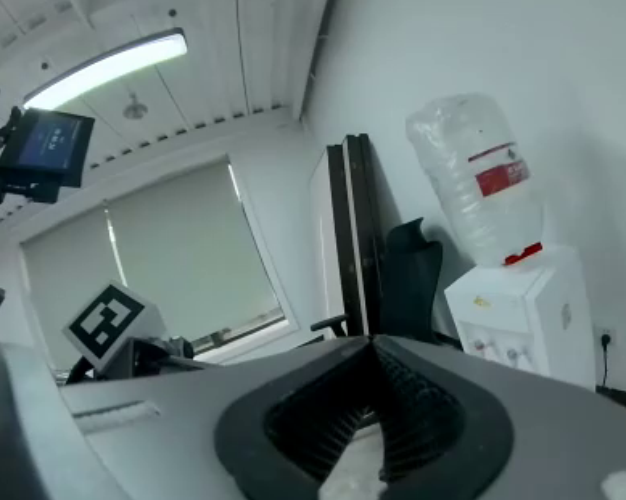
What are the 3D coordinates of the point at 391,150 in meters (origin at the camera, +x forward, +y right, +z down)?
(1.350, 0.465, -0.611)

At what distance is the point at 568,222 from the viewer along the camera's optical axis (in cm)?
50.7

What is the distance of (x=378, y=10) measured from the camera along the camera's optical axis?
0.936 metres

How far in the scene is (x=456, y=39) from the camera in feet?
2.049

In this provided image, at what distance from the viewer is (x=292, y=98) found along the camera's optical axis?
98.84 inches

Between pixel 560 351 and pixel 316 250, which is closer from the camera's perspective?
pixel 560 351

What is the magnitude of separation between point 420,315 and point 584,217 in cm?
82.1

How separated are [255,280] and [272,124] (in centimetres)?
180.5

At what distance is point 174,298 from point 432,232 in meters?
2.724

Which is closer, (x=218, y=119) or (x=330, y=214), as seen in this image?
(x=330, y=214)

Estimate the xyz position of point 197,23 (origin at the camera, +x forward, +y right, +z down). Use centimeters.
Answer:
(128.8, -93.2, -152.2)

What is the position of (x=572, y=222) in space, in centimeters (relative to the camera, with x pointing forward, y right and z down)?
(49.6, 81.0, -6.2)

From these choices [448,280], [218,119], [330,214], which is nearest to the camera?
[448,280]

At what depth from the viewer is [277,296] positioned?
8.813 ft

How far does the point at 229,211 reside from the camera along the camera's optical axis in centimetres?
279.7

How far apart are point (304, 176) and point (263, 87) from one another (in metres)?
1.060

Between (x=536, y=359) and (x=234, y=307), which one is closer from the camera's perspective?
(x=536, y=359)

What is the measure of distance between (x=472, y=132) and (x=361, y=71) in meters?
1.284

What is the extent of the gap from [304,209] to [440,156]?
2.252 m

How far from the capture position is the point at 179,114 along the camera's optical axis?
223.3 cm

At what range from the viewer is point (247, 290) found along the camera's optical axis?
2.821 m

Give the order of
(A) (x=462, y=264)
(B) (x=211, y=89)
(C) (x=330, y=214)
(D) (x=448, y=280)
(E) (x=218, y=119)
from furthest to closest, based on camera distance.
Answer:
(E) (x=218, y=119)
(B) (x=211, y=89)
(C) (x=330, y=214)
(D) (x=448, y=280)
(A) (x=462, y=264)

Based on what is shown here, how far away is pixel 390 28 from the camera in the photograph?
0.929 meters
